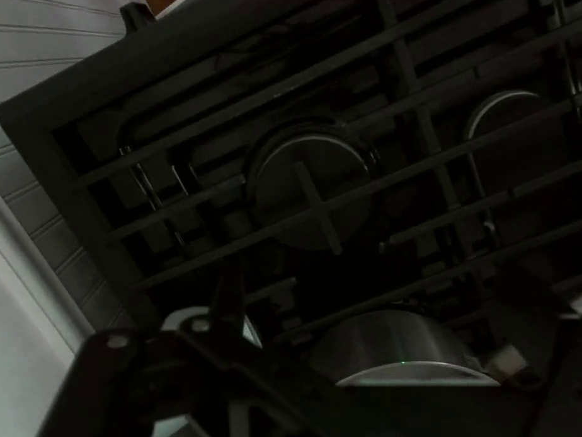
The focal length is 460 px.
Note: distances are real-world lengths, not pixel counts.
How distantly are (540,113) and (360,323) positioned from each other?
21.3 cm

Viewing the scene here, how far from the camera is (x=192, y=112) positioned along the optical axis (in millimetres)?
375

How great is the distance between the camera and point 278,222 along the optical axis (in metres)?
0.383

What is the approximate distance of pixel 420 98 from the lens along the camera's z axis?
34.2cm

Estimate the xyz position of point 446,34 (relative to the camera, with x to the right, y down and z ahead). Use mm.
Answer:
(115, -136, 346)

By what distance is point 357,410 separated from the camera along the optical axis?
0.077 m

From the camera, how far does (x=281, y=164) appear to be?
399mm

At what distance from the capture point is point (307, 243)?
421mm

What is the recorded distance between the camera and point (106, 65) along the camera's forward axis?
1.135 ft

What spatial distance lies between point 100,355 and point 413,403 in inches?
2.64

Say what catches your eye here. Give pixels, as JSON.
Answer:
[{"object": "cup", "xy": [249, 333]}]

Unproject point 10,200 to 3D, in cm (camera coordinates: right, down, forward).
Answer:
(-27.6, -1.7, 44.9)

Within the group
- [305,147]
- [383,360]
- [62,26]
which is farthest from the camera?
[62,26]

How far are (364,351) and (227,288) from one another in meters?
0.235

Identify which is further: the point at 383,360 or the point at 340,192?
the point at 340,192

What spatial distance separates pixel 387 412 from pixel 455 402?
0.017 m

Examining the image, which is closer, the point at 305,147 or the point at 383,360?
the point at 383,360

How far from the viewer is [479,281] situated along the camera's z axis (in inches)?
16.13
